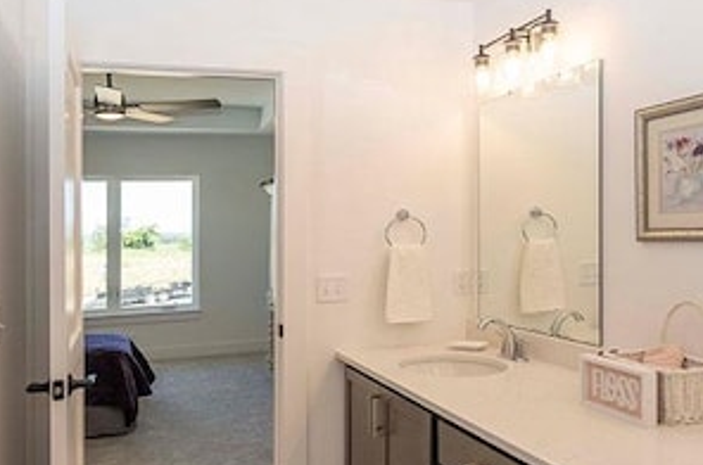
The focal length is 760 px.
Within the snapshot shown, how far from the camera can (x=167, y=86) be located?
631cm

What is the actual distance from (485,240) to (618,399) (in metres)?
1.47

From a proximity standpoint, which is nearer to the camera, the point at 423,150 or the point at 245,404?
the point at 423,150

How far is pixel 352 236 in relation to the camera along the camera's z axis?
133 inches

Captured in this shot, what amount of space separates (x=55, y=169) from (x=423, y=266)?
1611 millimetres

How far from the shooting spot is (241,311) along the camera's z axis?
8401 mm

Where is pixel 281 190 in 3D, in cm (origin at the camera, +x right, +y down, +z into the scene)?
(-28, -17, 331)

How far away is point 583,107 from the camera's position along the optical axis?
263 centimetres

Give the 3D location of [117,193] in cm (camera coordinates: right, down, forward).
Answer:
(-226, -38, 808)

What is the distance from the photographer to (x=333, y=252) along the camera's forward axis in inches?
132

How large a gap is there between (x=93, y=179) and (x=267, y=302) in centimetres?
209

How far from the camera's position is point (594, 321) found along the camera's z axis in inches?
99.8

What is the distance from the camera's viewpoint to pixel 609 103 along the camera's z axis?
2.48m

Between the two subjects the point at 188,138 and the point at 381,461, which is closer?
the point at 381,461

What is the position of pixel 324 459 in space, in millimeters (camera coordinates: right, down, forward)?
(-105, 987, 3322)

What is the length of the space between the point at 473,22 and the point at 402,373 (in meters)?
1.69

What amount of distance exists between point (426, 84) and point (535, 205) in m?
0.85

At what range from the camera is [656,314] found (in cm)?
221

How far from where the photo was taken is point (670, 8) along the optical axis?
214cm

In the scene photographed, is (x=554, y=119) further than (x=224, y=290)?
No

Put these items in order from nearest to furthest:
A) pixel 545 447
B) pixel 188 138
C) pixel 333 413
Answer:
pixel 545 447, pixel 333 413, pixel 188 138

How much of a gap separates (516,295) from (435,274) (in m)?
0.47

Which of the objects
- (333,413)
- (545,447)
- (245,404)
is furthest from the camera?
(245,404)
